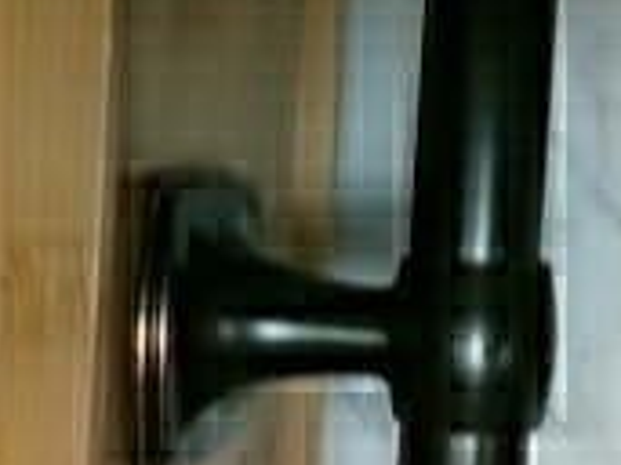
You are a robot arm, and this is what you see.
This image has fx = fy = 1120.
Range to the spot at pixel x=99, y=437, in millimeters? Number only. 155
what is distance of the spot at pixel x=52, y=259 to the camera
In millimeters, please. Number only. 151
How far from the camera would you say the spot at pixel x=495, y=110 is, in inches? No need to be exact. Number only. 7
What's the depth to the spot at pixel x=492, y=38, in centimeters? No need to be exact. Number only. 17
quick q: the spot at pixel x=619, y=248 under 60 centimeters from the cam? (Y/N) Y
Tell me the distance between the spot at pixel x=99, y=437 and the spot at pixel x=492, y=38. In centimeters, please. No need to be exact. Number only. 8
